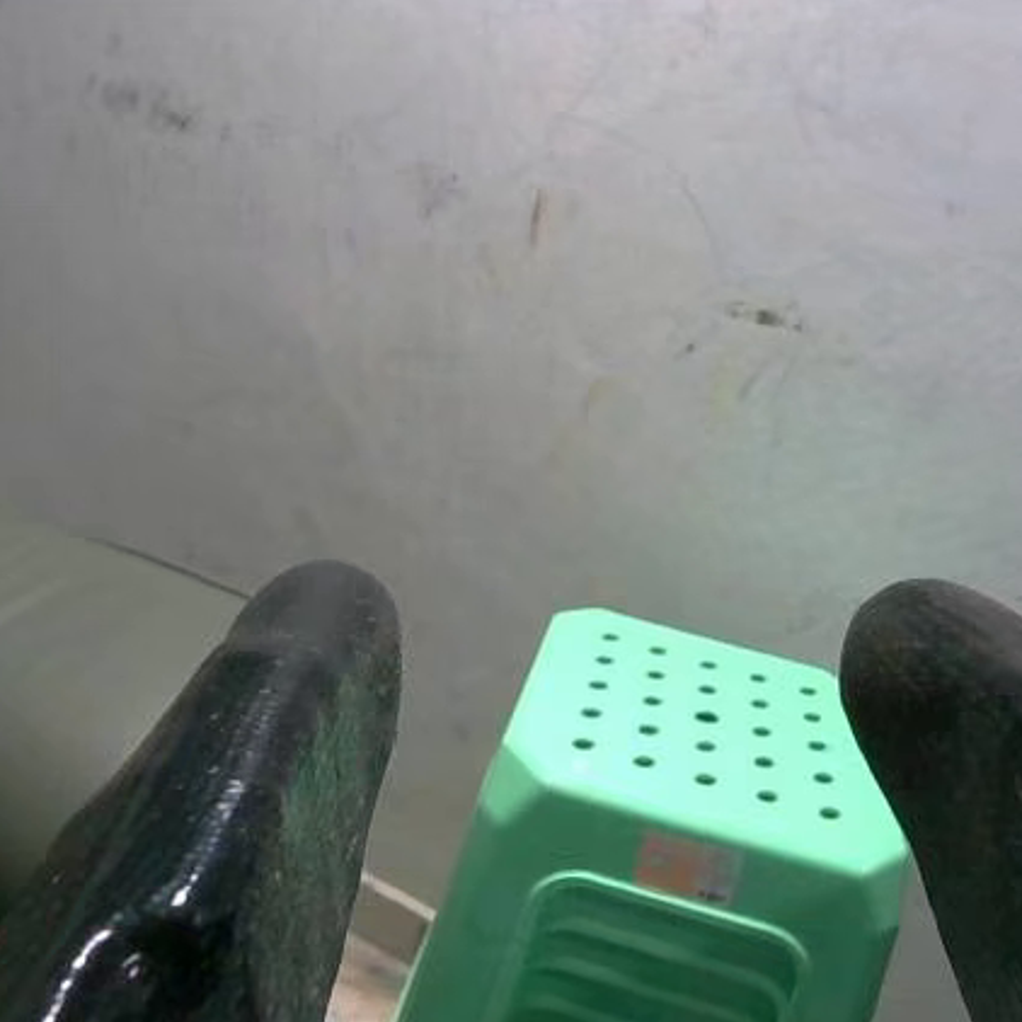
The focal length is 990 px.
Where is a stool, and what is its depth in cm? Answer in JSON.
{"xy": [705, 904], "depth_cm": 59.7}
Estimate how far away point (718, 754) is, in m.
0.658
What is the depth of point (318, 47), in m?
0.913
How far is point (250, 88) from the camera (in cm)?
95.1
